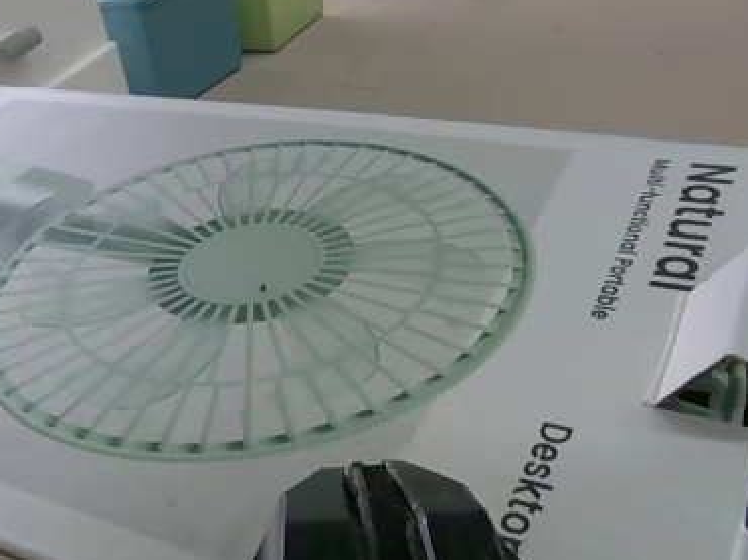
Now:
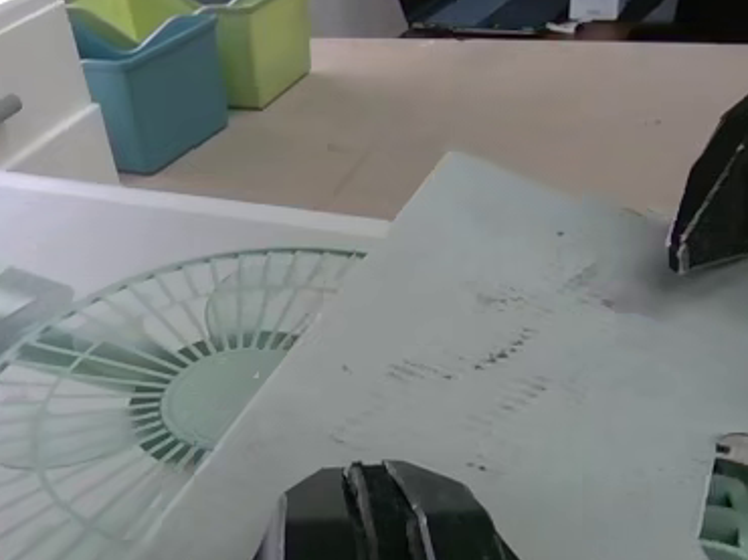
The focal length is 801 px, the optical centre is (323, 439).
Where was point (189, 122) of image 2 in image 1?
[203, 61]
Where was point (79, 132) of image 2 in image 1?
[98, 68]
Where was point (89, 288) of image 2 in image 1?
[109, 181]
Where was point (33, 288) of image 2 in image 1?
[56, 183]
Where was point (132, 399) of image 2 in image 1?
[151, 268]
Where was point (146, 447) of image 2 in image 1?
[164, 306]
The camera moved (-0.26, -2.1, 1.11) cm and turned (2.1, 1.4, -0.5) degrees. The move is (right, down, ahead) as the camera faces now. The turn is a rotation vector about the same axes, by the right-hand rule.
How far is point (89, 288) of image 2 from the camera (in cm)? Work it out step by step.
Same point in image 1: (109, 181)
Lens distortion: small
Without the rotation = (109, 181) rotated by (-2.1, -1.4, 0.5) degrees = (93, 209)
Parallax in y = 209 − 288 = -79 px
Pixels from centre = 209 − 439 = -230 px
Depth = (focal length × move down − pixels from centre × move ahead) / parallax = (801 × (-2.1) − (-230) × 1.11) / (-79) = (-1682.1 − (-255.3)) / (-79) = -1426.8 / (-79) = 18.1 cm
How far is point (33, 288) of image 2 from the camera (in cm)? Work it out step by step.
Same point in image 1: (56, 183)
Lens distortion: small
Without the rotation = (56, 183) rotated by (-2.1, -1.4, 0.5) degrees = (39, 211)
Parallax in y = 211 − 288 = -77 px
Pixels from centre = 211 − 439 = -228 px
Depth = (focal length × move down − pixels from centre × move ahead) / parallax = (801 × (-2.1) − (-228) × 1.11) / (-77) = (-1682.1 − (-253.08)) / (-77) = -1429.02 / (-77) = 18.6 cm
